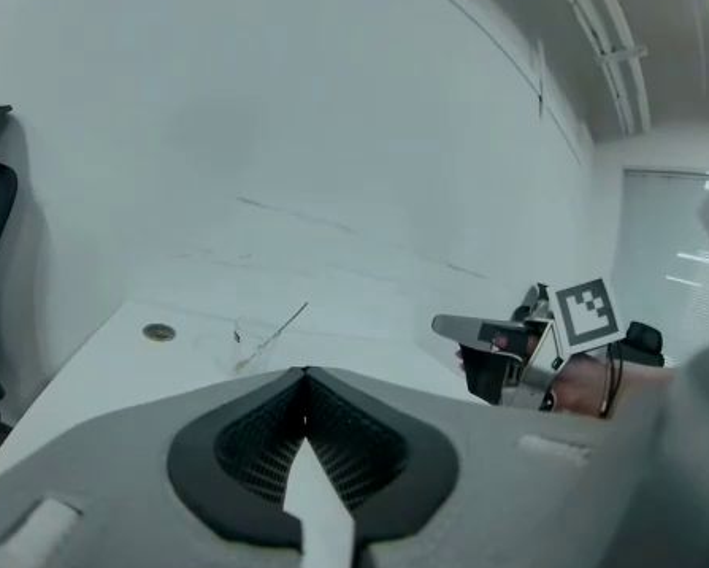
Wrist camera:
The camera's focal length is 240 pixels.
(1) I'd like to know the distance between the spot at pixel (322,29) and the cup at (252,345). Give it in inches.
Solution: ~32.1 inches
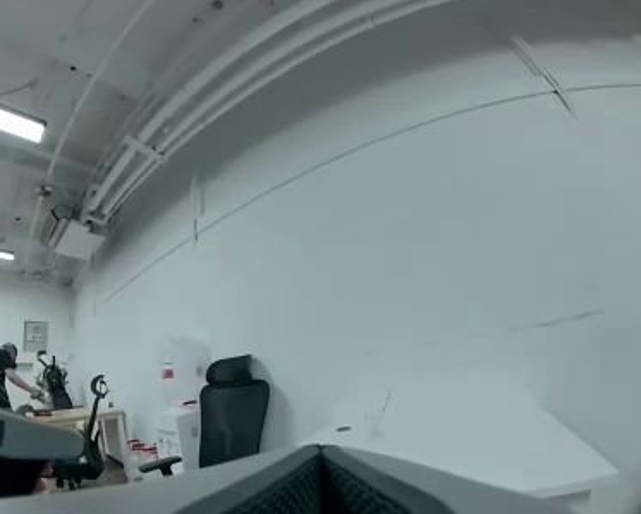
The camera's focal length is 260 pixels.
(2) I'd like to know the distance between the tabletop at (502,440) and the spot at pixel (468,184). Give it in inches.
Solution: ~41.4 inches
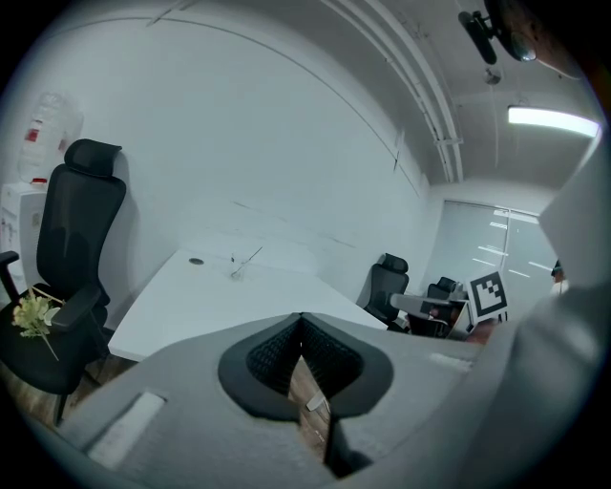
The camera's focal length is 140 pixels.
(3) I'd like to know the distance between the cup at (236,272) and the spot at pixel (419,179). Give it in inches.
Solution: ~103.6 inches
